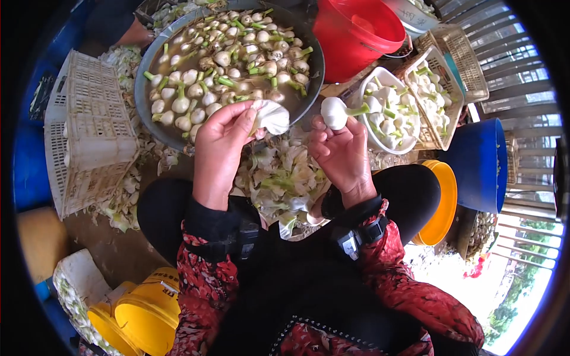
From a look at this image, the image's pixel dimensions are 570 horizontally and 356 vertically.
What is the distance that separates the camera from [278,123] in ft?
0.790

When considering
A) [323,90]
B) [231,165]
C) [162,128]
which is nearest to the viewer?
[231,165]

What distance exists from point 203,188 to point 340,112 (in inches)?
7.83

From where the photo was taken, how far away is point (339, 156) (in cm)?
29.6

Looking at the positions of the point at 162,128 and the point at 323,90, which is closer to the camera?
the point at 162,128

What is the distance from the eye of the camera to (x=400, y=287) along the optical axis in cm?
17.7

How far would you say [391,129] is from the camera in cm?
49.1

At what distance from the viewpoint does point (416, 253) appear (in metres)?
0.851

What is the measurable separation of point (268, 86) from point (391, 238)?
0.506 metres

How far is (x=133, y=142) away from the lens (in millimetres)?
425

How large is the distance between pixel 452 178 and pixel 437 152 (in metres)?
0.503

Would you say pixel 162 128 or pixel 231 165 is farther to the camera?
pixel 162 128

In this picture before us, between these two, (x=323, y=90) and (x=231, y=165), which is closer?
(x=231, y=165)

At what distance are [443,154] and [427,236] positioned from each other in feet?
1.993

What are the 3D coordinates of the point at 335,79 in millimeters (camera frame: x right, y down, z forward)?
(185, -418, 656)

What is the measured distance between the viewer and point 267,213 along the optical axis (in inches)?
24.65

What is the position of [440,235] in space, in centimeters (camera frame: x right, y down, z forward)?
(56.0, 20.8, 48.2)

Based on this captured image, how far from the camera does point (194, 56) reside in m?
0.437

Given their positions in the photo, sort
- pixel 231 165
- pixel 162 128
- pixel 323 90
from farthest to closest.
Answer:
pixel 323 90 → pixel 162 128 → pixel 231 165

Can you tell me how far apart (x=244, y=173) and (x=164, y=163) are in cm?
34.1

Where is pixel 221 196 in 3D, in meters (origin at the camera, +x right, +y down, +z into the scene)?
(-0.085, 0.021, 0.213)

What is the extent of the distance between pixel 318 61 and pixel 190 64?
41.6 cm

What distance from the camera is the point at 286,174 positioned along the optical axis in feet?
1.863
